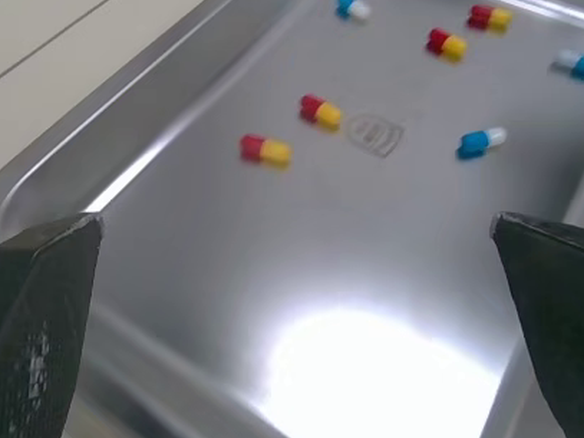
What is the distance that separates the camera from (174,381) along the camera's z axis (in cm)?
17.5

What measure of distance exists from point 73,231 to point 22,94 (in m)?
0.198

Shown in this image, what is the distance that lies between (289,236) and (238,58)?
102 mm

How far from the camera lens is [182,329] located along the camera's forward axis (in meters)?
0.190

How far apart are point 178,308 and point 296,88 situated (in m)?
0.119

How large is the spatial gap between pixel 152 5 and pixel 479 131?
0.179 m

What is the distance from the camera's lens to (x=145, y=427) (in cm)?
15.0

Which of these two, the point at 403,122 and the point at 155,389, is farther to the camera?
the point at 403,122

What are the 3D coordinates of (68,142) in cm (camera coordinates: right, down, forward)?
(-8.3, -2.8, 20.4)

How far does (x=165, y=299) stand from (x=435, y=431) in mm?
95

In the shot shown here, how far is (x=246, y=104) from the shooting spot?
25.2 centimetres

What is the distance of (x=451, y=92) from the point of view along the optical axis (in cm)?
26.2

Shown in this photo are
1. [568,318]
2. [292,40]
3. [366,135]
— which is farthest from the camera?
[292,40]

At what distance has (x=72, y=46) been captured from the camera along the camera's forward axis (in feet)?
0.890

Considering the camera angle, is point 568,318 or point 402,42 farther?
point 402,42

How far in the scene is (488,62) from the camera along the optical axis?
275 mm

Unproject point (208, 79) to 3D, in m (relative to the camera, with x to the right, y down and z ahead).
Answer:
(-0.038, -0.064, 0.255)

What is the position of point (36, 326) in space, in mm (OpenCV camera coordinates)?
(-32, 14, 70)

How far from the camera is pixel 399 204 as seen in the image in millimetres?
224

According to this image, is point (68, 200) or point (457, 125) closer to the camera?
point (68, 200)

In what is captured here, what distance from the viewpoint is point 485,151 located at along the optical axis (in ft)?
0.792

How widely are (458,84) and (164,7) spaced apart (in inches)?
6.12

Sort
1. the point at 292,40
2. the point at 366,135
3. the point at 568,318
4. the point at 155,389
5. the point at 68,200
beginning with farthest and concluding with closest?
the point at 292,40
the point at 366,135
the point at 68,200
the point at 155,389
the point at 568,318
